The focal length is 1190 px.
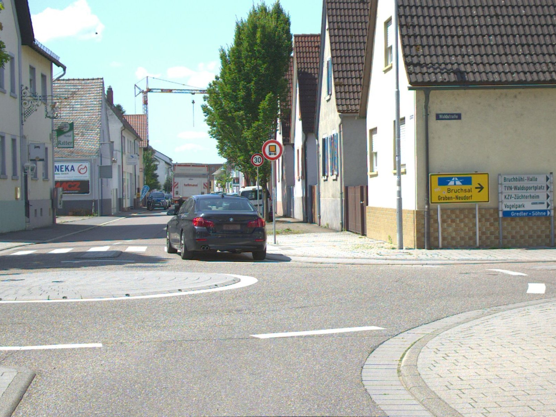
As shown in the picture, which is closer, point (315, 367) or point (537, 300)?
point (315, 367)

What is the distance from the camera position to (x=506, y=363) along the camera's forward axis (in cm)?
1001

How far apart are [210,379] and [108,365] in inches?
48.7

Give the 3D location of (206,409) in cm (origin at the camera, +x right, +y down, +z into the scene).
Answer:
(-49, 136, 812)

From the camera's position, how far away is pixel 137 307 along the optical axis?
14.7 m

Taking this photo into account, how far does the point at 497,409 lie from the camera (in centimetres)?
812

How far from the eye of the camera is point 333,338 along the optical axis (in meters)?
12.0

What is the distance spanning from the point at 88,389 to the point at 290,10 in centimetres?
4792

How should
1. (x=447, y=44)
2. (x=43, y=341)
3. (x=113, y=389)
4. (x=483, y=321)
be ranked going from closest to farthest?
(x=113, y=389)
(x=43, y=341)
(x=483, y=321)
(x=447, y=44)

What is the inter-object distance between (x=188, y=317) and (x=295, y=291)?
3.39m

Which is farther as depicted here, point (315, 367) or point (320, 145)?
point (320, 145)

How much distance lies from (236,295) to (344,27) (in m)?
28.8

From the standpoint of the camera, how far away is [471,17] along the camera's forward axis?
28.8 meters

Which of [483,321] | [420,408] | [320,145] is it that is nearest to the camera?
[420,408]

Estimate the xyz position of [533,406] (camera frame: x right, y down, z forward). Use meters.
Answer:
(1.74, 1.34, 8.07)

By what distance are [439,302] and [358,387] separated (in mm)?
6173

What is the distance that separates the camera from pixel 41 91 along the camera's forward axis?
52.8 meters

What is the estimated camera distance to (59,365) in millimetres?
10229

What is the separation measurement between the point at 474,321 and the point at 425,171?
1478 cm

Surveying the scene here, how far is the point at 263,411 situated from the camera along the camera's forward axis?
808cm

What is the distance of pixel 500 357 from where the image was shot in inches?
406

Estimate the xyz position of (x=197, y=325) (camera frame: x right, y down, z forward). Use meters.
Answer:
(-0.87, 1.26, 12.88)
